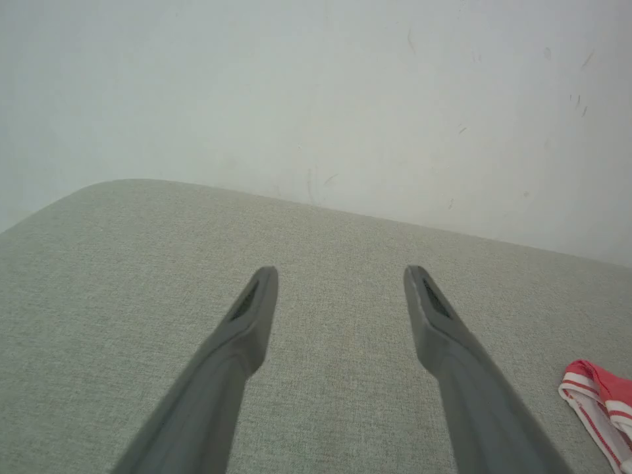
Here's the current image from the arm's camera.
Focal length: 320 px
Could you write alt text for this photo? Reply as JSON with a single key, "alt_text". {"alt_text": "Two dark gripper fingers over a plain grey-green surface, with a piece of red and white fabric at the right edge and a scuffed pale wall behind."}
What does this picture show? It shows a gripper reaching over a mostly bare grey-green surface beside a marked white wall, with some red and white cloth partly in view at the lower right.
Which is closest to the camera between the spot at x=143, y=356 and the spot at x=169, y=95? the spot at x=143, y=356
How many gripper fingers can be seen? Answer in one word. Two
